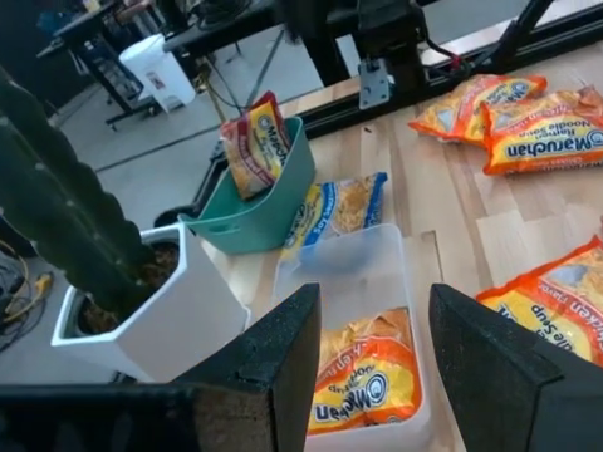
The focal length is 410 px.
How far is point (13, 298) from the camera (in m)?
2.680
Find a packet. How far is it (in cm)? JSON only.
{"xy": [559, 131], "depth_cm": 42.2}
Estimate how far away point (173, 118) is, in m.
3.913
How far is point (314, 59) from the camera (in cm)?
103.7
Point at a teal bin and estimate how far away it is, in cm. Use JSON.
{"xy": [244, 226], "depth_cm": 48.9}
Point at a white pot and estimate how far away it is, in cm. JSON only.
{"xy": [191, 318], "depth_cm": 35.0}
